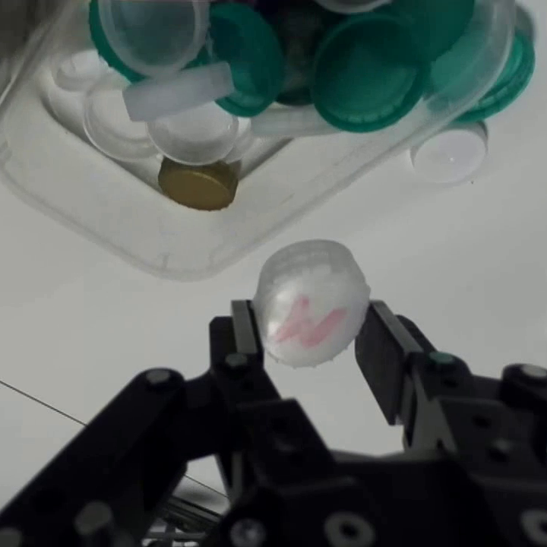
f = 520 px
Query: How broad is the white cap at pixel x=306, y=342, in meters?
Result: Approximately 0.036 m
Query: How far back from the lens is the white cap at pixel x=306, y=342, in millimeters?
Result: Approximately 165 mm
